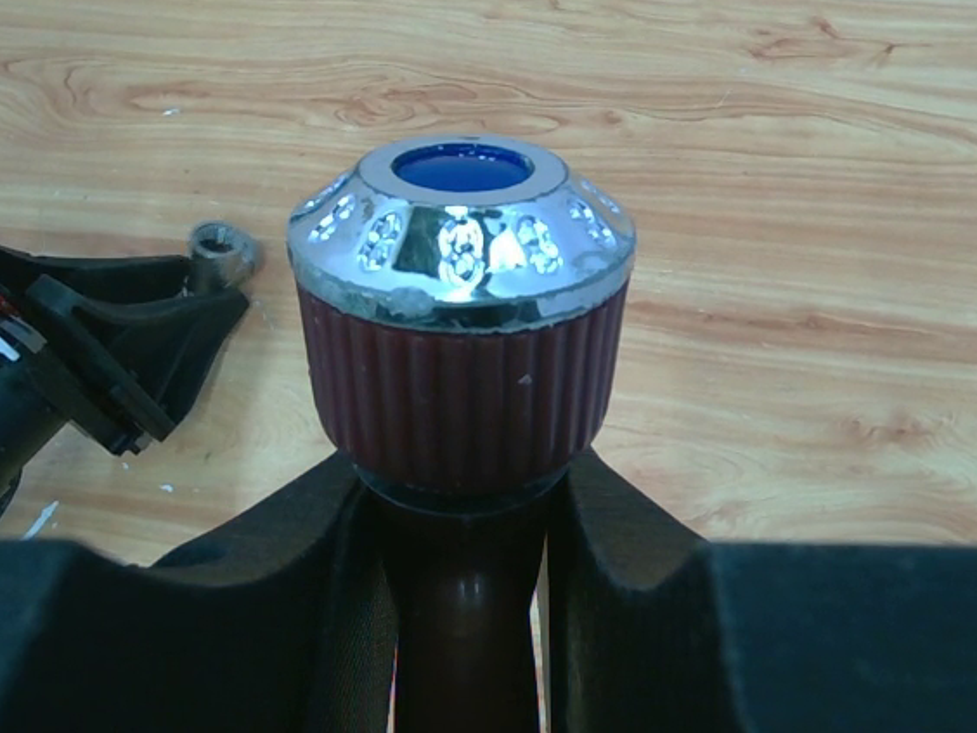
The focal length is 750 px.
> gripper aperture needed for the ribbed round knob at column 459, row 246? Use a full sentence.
To fit around the ribbed round knob at column 459, row 246, the fingers should spread 34 mm.
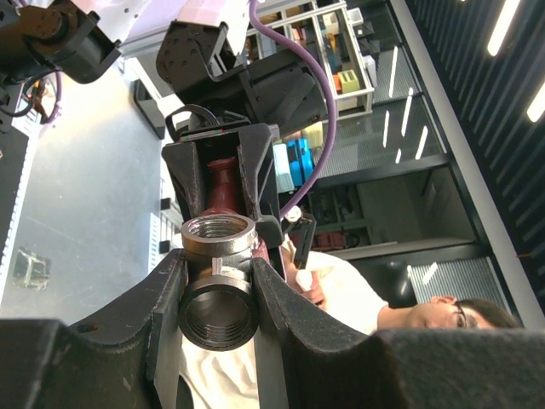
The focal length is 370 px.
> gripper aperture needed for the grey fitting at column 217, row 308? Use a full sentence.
To fit around the grey fitting at column 217, row 308, the fingers should spread 17 mm.
